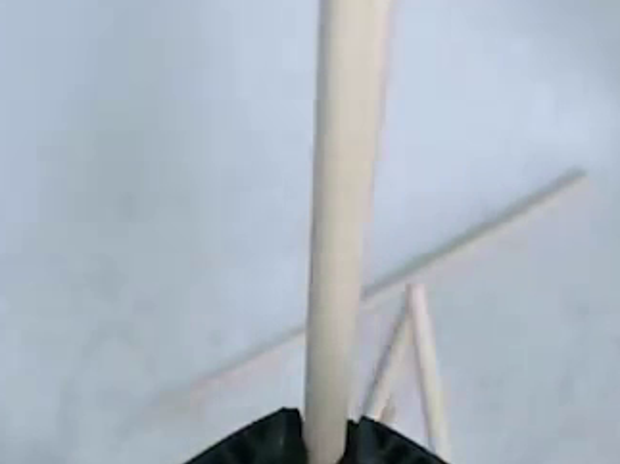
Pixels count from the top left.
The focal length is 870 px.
The picture puts pixel (96, 204) at a depth of 35.1 cm.
Looking through the camera, pixel (106, 434) is about 32.6 cm away.
The estimated depth of pixel (500, 50) from the camera is 33.0 cm.
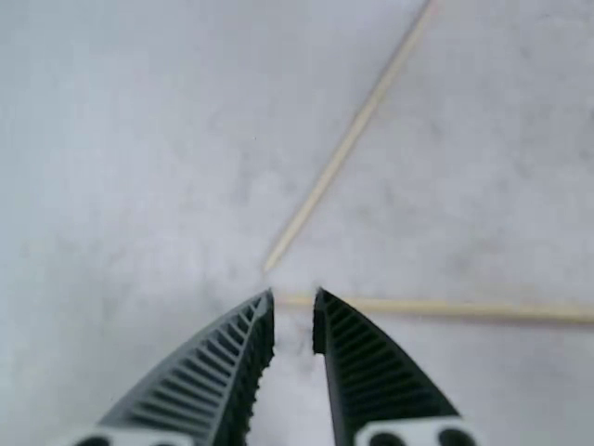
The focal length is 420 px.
The picture puts pixel (453, 377) at a depth of 14.9 cm.
Looking through the camera, pixel (195, 393) is about 9.1 cm away.
The estimated depth of pixel (341, 194) from the camera is 16.9 cm.
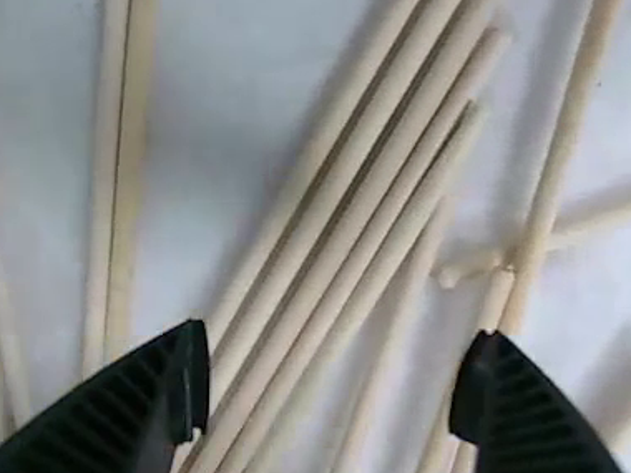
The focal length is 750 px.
The picture puts pixel (102, 239) at a depth of 18.5 cm.
Looking through the camera, pixel (425, 277) is about 18.0 cm away.
The estimated depth of pixel (100, 229) from the camera is 18.4 cm.
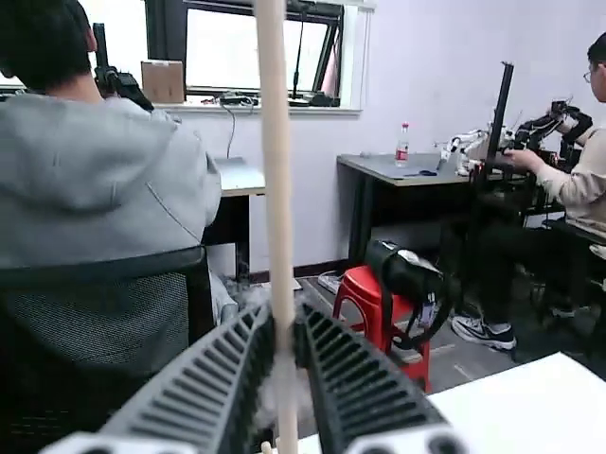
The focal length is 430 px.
The picture puts pixel (329, 226) at a depth of 252.3 cm.
Looking through the camera, pixel (534, 246) is about 170.3 cm away.
The estimated depth of pixel (532, 108) from the camera is 277.2 cm.
